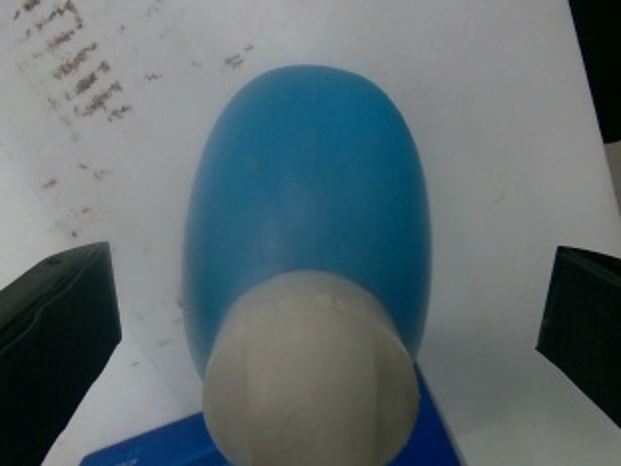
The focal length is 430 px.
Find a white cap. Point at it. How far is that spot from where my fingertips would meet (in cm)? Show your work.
Where the fingertips would meet: at (323, 251), depth: about 11.2 cm
White cap: at (310, 389), depth: about 5.8 cm
Ahead = object depth - fingertip depth = 5.8 - 11.2 = -5.4 cm
Right of the fingertips: about -0.7 cm
Down from the fingertips: about 1.5 cm
Total distance = sqrt(ahead^2 + right^2 + down^2) = sqrt((-5.4)^2 + (-0.7)^2 + 1.5^2) = 5.6 cm
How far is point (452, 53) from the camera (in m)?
0.220
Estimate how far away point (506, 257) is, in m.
0.254
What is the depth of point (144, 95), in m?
0.230
